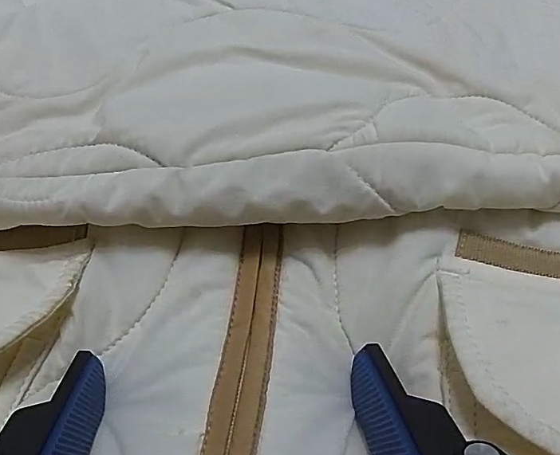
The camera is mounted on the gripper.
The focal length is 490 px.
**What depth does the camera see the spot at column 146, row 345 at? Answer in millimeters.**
About 108 millimeters.

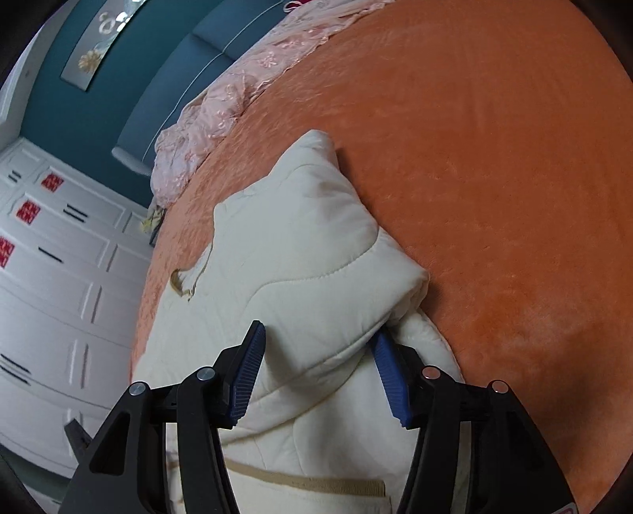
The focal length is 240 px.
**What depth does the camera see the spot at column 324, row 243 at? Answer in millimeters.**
About 121 millimeters.

